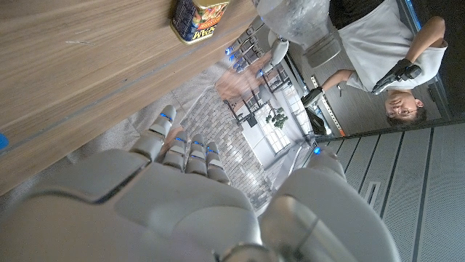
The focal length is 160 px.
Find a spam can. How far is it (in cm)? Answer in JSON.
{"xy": [199, 13], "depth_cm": 27.7}
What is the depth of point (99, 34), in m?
0.243
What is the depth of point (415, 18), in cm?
129.6
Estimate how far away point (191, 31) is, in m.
0.306
